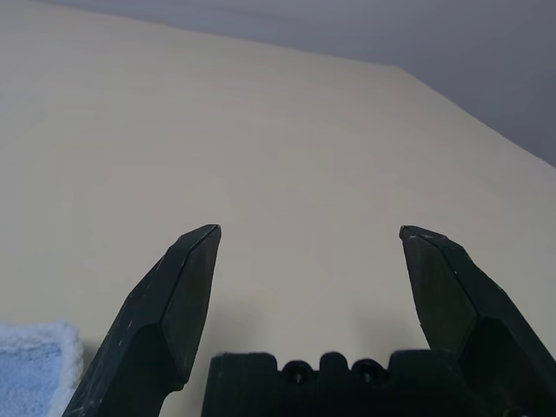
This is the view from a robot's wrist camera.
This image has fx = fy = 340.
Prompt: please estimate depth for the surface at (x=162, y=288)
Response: 8.6 cm

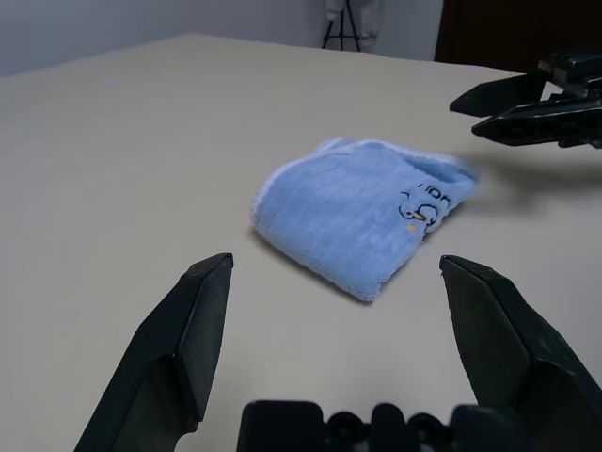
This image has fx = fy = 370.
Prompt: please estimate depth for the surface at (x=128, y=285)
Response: 26.3 cm

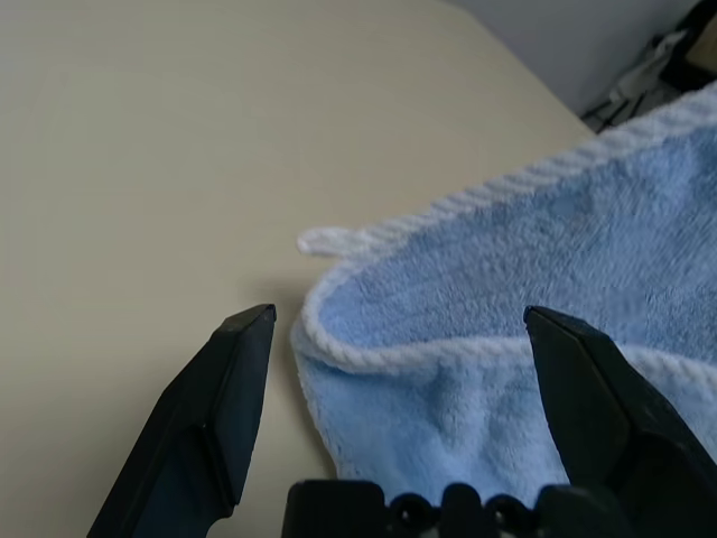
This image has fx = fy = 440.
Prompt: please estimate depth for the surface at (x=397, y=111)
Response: 44.4 cm

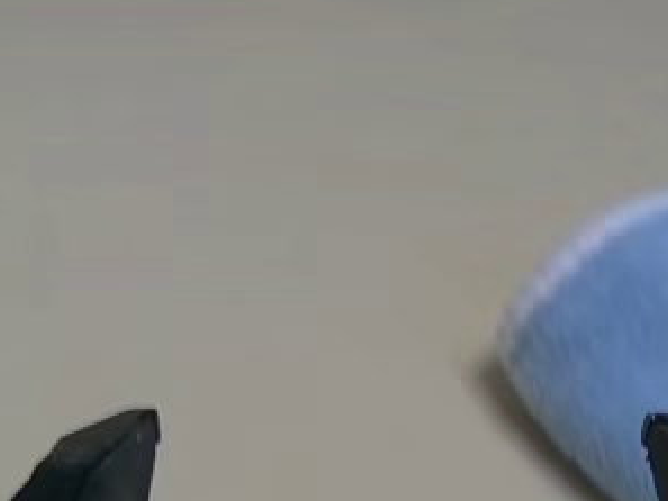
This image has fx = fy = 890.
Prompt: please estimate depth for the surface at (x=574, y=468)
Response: 21.3 cm

